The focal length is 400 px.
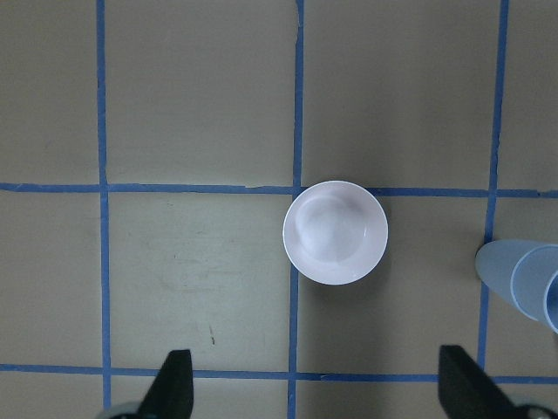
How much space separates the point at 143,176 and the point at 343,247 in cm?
26.4

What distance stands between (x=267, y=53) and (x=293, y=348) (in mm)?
367

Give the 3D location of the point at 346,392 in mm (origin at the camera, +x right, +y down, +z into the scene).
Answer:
(84, 233, 520)

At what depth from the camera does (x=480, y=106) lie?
487 millimetres

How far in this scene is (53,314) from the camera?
1.699 feet

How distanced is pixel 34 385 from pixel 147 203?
0.285m

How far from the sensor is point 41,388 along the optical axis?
526mm

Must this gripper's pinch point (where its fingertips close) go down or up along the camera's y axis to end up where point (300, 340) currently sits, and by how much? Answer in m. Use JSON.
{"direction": "down", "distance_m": 0.107}

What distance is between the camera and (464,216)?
1.637ft

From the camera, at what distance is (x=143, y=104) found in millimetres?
493

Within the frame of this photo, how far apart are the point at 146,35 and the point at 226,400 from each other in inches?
18.38

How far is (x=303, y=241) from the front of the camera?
1.646 ft

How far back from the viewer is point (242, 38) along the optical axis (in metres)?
0.485

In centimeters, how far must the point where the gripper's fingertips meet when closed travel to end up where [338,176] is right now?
35.6

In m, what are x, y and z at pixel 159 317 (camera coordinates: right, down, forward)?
(-0.155, 0.135, 0.516)

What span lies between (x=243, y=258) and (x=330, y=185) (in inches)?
5.63

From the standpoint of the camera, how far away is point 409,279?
507 mm

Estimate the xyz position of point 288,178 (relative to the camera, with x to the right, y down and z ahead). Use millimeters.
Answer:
(8, -40, 499)

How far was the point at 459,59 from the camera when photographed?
48.3 cm

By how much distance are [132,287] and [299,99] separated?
0.315 m

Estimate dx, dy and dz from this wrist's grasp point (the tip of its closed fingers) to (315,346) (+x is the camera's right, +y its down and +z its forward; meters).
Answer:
(0.031, 0.116, 0.356)

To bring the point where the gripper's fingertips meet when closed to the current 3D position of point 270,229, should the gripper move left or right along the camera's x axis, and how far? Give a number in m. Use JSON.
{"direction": "left", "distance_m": 0.026}

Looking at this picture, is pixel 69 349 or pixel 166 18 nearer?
pixel 166 18

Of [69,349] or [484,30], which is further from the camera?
[69,349]
